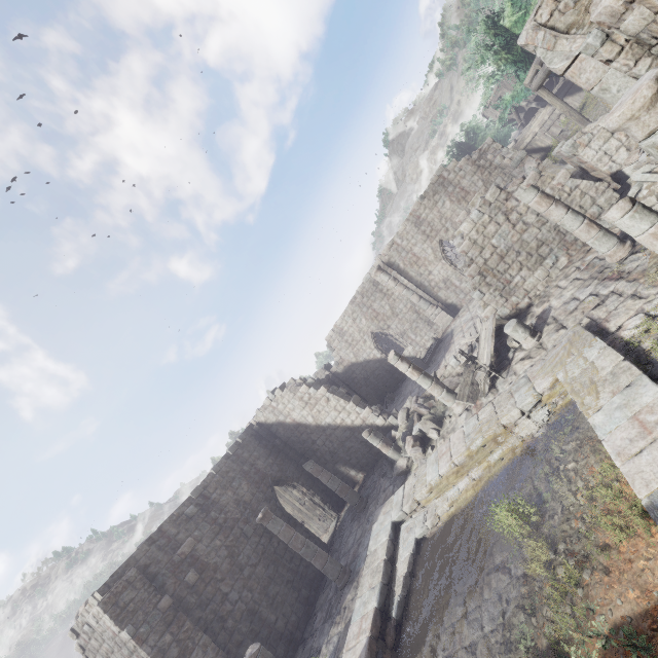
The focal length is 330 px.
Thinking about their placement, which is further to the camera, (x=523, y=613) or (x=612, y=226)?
(x=612, y=226)

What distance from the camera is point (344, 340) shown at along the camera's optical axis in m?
26.7

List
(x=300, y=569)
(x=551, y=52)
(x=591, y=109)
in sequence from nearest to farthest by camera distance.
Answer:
(x=551, y=52)
(x=300, y=569)
(x=591, y=109)

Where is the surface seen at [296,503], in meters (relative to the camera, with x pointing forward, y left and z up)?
(17.89, 1.76, -9.48)

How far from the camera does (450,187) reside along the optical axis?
70.0ft

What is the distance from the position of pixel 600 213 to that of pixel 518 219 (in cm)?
261

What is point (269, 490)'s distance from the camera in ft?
54.6

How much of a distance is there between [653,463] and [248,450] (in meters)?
16.6

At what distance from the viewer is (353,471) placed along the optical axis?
1825 centimetres

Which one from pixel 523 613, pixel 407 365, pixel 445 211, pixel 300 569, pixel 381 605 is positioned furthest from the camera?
pixel 445 211

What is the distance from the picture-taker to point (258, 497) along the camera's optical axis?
1608 centimetres

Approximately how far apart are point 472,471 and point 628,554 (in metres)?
5.05

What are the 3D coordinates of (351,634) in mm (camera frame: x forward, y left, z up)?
(8820, -593, -8200)

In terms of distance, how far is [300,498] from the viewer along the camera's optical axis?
1780cm

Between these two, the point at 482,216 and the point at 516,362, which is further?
the point at 482,216

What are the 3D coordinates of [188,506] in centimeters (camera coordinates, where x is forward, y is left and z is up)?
(1408, 601, -759)

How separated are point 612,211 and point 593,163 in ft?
21.4

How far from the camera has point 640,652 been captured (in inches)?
155

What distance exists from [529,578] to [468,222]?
11.4m

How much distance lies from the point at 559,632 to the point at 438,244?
68.4 ft

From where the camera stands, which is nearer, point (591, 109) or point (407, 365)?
point (407, 365)

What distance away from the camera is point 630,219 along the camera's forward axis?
257 inches

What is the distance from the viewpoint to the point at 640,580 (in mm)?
4398
